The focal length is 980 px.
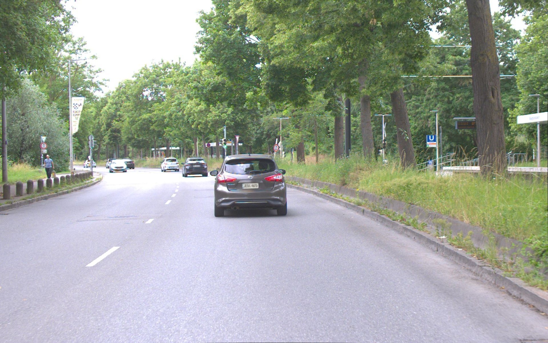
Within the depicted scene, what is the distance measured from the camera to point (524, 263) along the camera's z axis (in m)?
11.9

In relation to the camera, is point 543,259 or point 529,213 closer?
point 543,259

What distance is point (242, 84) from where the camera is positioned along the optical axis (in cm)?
6231

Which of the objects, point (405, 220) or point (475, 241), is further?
point (405, 220)

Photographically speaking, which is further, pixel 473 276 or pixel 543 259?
pixel 473 276

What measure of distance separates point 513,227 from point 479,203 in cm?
236

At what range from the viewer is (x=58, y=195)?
3924 centimetres

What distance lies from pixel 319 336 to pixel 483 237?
616 centimetres

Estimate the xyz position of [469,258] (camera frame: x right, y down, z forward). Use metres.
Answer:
(2.66, 1.21, 13.18)

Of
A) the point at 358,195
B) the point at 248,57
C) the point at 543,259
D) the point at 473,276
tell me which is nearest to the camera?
the point at 543,259

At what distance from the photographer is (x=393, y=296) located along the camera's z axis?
10.6 meters

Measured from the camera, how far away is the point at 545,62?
64.4 meters

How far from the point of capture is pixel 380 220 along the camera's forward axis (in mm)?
22135

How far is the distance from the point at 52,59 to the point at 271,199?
63.0 feet

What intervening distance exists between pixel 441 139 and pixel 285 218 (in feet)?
175

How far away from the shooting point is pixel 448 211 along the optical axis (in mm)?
17939

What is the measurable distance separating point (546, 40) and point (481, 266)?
5996 cm

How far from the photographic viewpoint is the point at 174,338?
8.26m

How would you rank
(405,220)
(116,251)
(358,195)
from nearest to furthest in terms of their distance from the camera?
1. (116,251)
2. (405,220)
3. (358,195)

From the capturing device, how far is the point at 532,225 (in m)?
12.4

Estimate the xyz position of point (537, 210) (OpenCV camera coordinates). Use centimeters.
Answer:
(342, 54, 1261)

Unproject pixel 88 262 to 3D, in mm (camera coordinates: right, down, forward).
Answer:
(-2657, 1354, 14124)

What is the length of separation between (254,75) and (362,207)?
3361 cm
